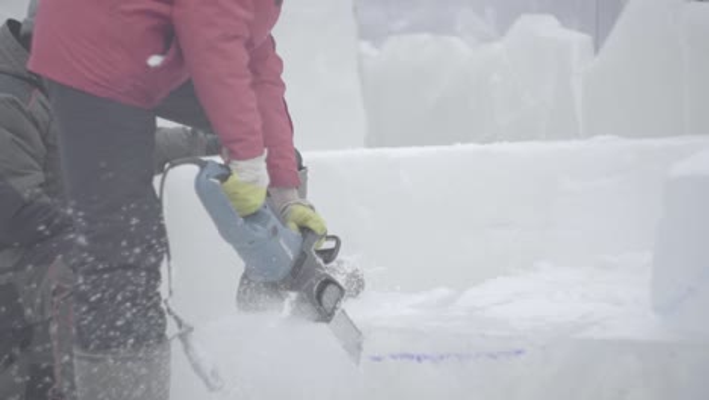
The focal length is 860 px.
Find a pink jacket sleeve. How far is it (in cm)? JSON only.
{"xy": [274, 114], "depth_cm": 223.9}
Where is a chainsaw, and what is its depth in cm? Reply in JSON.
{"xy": [273, 264], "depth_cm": 198.5}
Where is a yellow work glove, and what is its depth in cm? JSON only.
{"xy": [247, 185], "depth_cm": 194.3}
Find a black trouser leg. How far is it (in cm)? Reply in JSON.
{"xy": [112, 221], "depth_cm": 186.3}
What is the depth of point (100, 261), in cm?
185.9
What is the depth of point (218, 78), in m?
1.837
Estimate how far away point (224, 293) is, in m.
2.834
